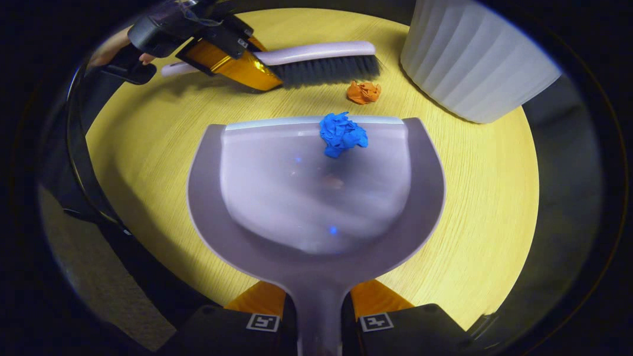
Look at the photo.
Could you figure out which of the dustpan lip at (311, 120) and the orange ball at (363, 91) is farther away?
orange ball
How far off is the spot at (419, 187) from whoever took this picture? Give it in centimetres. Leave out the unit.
14.8
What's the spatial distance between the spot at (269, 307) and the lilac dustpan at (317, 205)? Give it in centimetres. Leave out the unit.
10.3
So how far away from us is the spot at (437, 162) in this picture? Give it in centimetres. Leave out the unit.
13.3
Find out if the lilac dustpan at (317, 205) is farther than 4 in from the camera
yes
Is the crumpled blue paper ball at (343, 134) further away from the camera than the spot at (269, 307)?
yes
